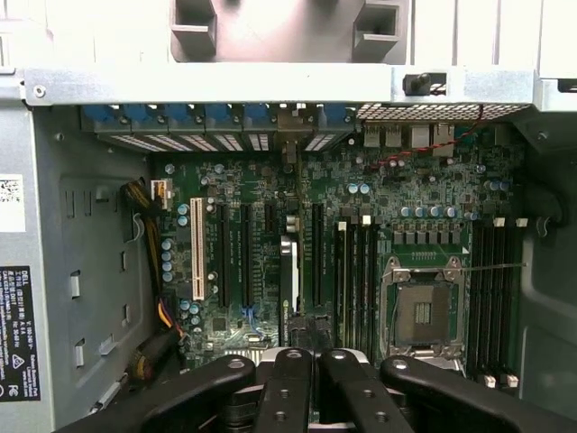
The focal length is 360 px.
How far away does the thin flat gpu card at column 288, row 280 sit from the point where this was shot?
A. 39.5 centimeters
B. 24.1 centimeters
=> B
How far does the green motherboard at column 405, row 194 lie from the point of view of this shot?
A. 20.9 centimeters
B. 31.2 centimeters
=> B
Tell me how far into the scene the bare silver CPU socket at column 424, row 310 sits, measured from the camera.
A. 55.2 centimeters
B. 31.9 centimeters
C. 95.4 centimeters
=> B
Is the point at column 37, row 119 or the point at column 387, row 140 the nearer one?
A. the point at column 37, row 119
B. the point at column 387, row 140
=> A
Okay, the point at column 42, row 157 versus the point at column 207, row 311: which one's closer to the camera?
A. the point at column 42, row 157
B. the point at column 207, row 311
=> A
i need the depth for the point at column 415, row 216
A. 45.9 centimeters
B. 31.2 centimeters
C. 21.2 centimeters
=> B
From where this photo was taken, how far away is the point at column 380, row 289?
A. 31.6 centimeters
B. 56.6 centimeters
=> A
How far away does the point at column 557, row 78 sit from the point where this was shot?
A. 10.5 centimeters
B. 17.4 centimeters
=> B
